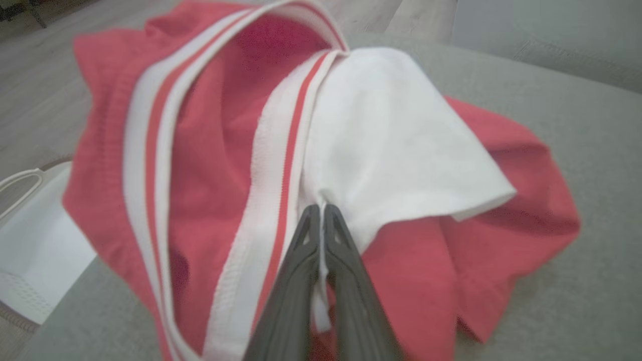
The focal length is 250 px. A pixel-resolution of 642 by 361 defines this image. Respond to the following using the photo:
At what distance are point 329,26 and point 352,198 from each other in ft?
0.302

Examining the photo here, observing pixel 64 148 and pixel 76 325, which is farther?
pixel 64 148

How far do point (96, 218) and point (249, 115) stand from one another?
0.068 meters

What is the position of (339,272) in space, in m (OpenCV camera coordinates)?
(0.005, 0.024, 0.072)

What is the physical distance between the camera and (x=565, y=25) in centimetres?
32.9

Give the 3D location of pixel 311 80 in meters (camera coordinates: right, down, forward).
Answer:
(-0.004, -0.051, 0.112)

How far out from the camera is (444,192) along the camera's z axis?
0.089 metres

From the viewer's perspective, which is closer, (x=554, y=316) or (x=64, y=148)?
(x=554, y=316)

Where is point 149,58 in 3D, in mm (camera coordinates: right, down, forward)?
(-63, -49, 87)

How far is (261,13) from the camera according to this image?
0.105 metres

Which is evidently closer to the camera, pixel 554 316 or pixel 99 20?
pixel 554 316

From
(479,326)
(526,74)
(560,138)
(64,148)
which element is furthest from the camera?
(64,148)

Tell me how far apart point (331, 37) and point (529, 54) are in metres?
0.385

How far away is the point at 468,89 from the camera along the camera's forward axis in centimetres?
18.0

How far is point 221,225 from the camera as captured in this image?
93mm

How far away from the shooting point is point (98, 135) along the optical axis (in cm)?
8.0

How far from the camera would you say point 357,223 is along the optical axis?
0.090m

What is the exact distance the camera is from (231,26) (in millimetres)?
100

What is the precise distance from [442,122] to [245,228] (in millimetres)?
87

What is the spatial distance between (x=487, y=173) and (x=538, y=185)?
2.6 cm

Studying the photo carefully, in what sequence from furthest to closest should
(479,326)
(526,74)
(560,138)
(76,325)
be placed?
(526,74) > (560,138) > (76,325) > (479,326)

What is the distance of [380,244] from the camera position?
0.093 meters

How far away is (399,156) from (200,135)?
7.5cm
